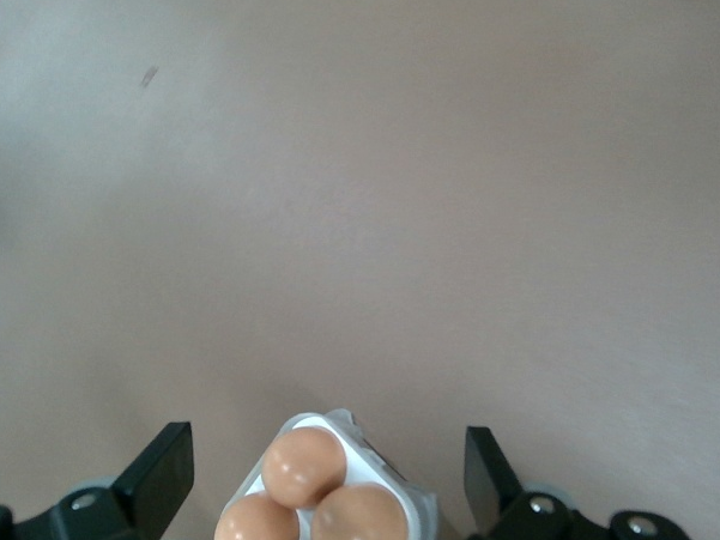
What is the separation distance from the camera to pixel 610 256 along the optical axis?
0.857 ft

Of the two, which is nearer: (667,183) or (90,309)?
(667,183)

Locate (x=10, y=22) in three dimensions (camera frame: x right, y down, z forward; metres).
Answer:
(-0.677, -0.480, 0.894)

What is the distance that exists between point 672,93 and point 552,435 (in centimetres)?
21.7

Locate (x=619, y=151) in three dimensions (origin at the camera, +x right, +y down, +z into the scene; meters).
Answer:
(0.159, -0.073, 0.280)

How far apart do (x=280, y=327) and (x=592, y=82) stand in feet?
0.904

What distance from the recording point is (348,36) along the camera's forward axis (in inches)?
17.01

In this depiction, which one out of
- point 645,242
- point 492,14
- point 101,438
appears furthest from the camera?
point 101,438

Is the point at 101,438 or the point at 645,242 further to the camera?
the point at 101,438

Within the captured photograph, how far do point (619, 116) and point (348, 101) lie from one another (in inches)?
8.41

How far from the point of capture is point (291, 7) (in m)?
0.490

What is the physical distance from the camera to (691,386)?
8.81 inches

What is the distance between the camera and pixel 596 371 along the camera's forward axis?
0.802 feet

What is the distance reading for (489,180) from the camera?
12.32 inches

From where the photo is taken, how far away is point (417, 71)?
37.7cm

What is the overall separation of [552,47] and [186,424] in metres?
0.338

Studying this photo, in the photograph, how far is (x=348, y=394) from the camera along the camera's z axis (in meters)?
0.303

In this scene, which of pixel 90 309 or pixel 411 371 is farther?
pixel 90 309

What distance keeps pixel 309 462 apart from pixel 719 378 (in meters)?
0.207

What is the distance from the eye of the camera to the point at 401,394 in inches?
11.31

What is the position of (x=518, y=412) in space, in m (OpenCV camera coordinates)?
(0.087, 0.079, 0.254)

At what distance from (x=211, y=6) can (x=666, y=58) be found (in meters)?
0.507

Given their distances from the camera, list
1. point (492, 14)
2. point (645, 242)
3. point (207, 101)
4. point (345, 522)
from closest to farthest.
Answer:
1. point (345, 522)
2. point (645, 242)
3. point (492, 14)
4. point (207, 101)
